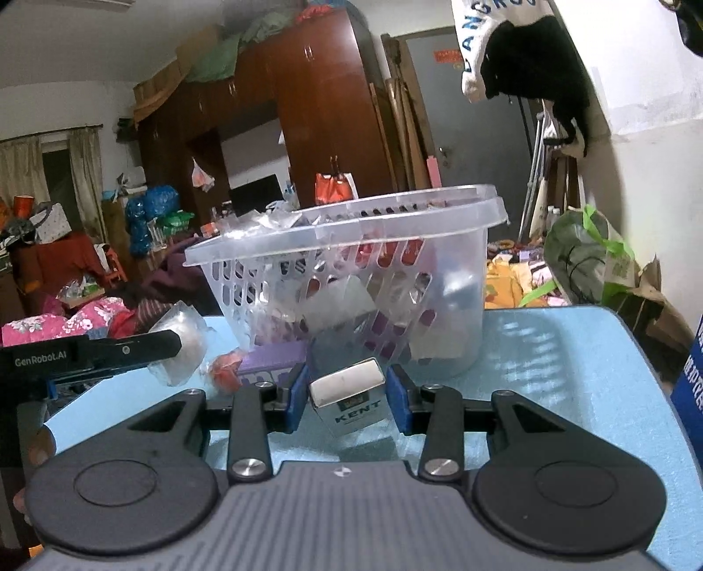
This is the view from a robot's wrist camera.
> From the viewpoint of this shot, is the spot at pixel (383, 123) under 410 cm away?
yes
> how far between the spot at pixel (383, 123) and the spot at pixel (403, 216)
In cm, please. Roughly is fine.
approx. 232 cm
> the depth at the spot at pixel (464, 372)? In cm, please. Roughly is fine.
approx. 24 cm
